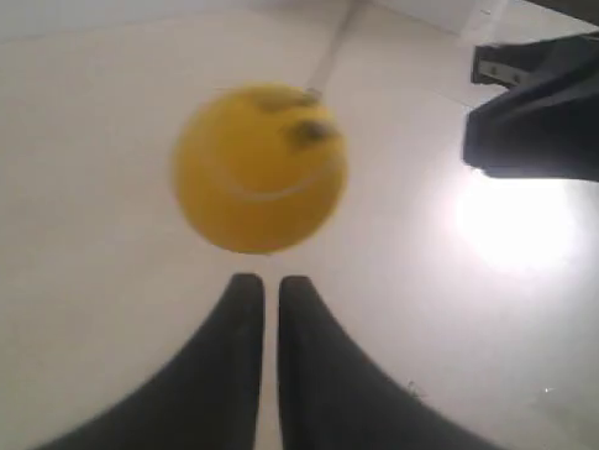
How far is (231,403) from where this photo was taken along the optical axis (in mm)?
72

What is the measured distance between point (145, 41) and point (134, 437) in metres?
0.66

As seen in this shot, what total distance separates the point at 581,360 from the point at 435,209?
16.4 cm

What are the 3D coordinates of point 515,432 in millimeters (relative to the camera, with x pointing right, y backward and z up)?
(113, -334, -107)

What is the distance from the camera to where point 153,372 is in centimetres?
30.1

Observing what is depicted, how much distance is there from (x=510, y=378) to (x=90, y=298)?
0.795ft

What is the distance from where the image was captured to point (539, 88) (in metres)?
0.24

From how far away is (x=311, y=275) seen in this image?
39.7cm

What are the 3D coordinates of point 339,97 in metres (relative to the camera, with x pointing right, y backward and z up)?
(0.045, -0.678, 0.144)

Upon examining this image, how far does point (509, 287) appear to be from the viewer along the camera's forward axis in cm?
44.7

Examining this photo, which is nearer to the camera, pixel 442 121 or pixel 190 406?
pixel 190 406

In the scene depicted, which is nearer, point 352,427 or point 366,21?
point 352,427

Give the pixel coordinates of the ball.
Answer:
(259, 168)

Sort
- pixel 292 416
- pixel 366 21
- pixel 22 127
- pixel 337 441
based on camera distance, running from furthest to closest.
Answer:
pixel 366 21
pixel 22 127
pixel 292 416
pixel 337 441

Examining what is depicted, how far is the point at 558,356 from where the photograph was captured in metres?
0.40

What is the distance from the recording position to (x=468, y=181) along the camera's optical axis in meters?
0.58

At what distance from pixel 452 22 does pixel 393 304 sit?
88.1cm

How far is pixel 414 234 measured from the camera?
0.47 meters
